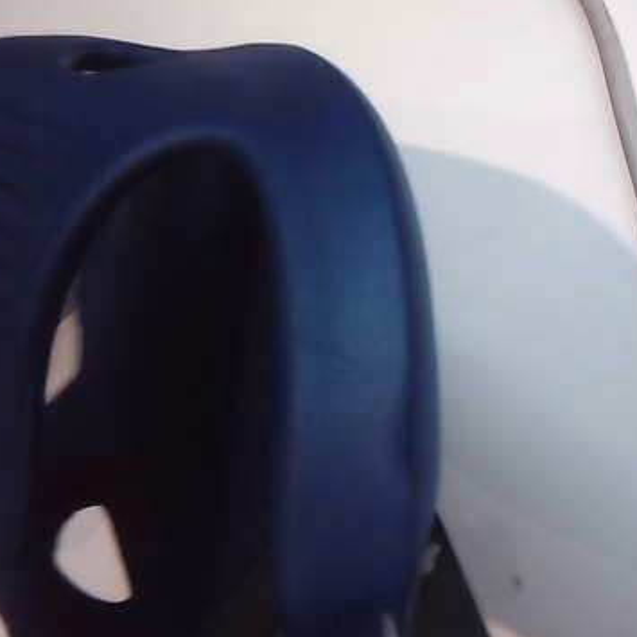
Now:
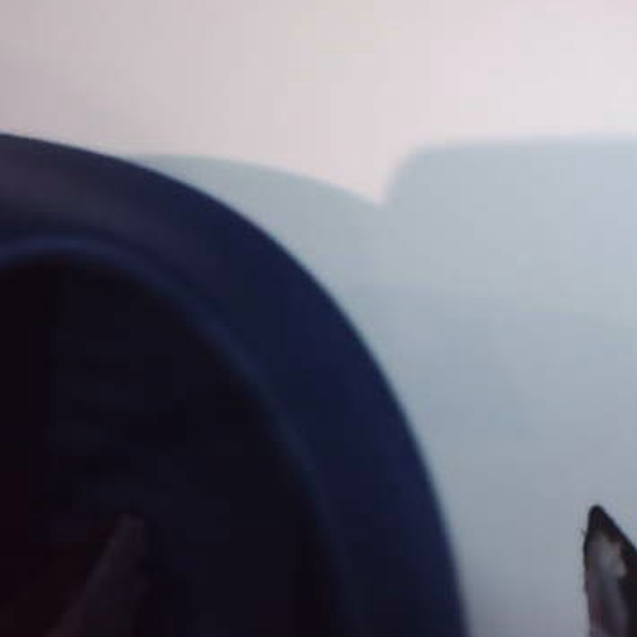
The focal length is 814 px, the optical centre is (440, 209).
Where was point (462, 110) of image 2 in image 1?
[398, 24]
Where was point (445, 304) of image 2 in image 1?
[408, 110]
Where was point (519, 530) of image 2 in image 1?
[460, 186]
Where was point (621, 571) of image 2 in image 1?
on the gripper
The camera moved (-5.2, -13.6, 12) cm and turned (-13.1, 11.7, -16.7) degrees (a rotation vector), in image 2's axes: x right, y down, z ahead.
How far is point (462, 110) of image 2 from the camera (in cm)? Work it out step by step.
Same point in image 1: (398, 24)
Lens distortion: small
Corrected for the turn = (398, 24) rotated by (13.1, -11.7, 16.7) degrees = (309, -223)
Shift in y = -223 - 110 = -333 px
Pixels from centre = -223 - 209 = -432 px
Depth = (focal length * move down - pixels from centre * move ahead) / shift = (814 * (-13.6) - (-432) * 12) / (-333) = (-11070.4 - (-5184)) / (-333) = -5886.4 / (-333) = 17.7 cm
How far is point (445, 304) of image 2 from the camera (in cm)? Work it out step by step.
Same point in image 1: (408, 110)
Lens distortion: small
Corrected for the turn = (408, 110) rotated by (13.1, -11.7, 16.7) degrees = (294, -122)
Shift in y = -122 - 304 = -426 px
Pixels from centre = -122 - 209 = -331 px
Depth = (focal length * move down - pixels from centre * move ahead) / shift = (814 * (-13.6) - (-331) * 12) / (-426) = (-11070.4 - (-3972)) / (-426) = -7098.4 / (-426) = 16.7 cm
